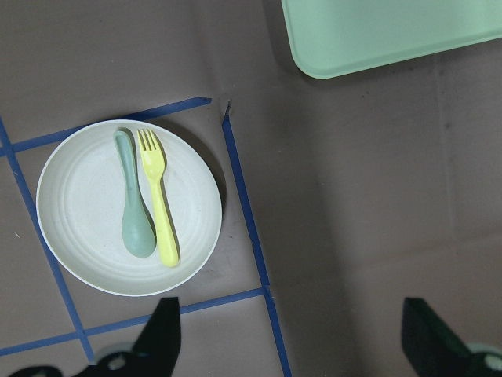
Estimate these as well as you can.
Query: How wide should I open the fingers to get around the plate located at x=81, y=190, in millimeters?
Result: Around 203 millimeters.
